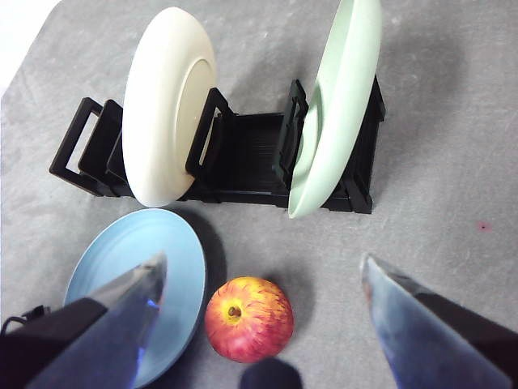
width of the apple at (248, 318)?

7.3 centimeters

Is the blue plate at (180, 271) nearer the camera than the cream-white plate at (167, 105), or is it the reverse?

the cream-white plate

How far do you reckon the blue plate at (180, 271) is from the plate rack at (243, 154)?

15.7 centimeters

